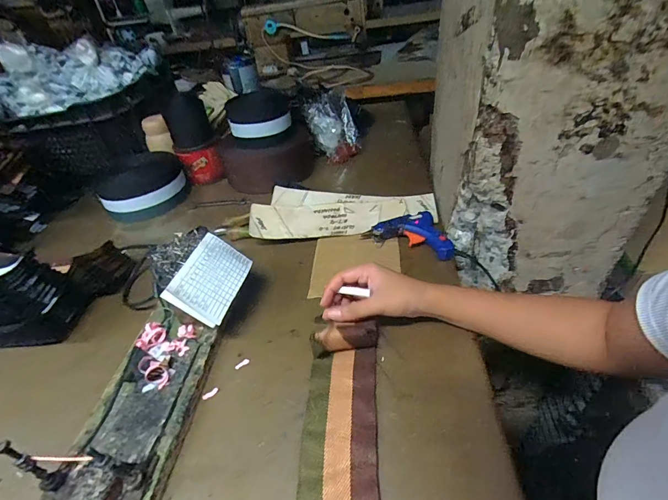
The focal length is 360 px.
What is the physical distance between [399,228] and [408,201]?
0.096m

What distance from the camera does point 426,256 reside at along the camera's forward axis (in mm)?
540

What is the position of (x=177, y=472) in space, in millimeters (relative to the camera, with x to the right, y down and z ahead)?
(-152, 217, 346)

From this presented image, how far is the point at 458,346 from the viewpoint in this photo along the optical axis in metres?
0.420

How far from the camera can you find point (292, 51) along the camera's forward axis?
1.384 meters

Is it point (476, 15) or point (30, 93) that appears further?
point (30, 93)

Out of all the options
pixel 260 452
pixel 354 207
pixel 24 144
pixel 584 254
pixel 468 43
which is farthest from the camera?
pixel 24 144

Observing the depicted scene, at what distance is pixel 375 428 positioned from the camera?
35.9 centimetres

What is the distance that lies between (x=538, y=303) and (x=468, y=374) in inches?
4.39

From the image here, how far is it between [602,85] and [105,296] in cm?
66.7

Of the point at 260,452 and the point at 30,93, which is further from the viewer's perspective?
the point at 30,93

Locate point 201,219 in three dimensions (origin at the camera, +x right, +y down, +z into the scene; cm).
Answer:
(-25.8, -6.0, 69.5)

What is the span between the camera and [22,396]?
446 mm

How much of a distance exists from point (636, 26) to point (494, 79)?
4.49 inches

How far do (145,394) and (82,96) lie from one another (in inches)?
27.75

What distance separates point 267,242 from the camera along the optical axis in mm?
587

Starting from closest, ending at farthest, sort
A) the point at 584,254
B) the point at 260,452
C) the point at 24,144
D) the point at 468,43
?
the point at 260,452 → the point at 468,43 → the point at 584,254 → the point at 24,144

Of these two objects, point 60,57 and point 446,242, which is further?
point 60,57

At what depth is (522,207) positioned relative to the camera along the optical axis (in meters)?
0.429

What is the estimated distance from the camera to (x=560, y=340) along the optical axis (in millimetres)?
388

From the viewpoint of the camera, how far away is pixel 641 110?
0.347 meters

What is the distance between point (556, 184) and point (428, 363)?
0.251 m

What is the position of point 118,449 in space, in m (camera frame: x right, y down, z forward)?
(-0.214, 0.198, 0.353)
